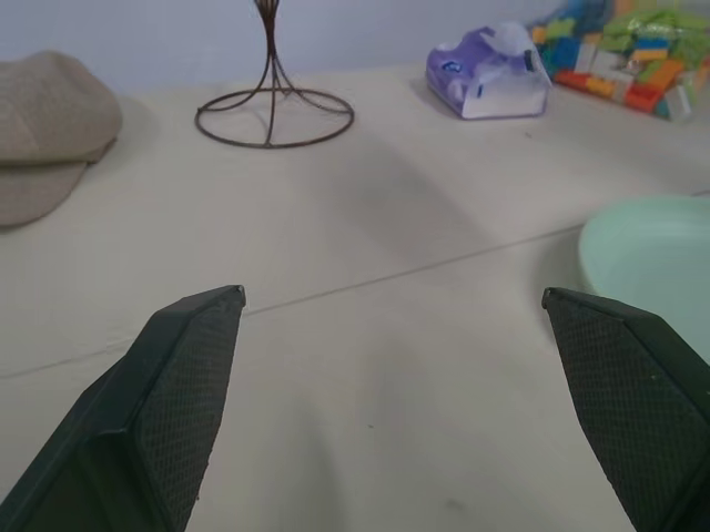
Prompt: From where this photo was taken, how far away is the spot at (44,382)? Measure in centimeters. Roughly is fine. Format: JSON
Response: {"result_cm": 19}

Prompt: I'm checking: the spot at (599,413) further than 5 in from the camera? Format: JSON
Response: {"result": false}

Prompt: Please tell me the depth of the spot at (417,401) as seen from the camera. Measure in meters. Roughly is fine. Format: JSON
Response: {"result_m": 0.19}

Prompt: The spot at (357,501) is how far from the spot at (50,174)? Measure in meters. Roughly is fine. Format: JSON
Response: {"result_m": 0.31}

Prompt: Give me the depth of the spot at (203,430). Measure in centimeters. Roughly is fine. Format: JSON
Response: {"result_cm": 8}

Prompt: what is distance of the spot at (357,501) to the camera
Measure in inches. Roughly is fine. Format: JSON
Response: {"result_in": 6}

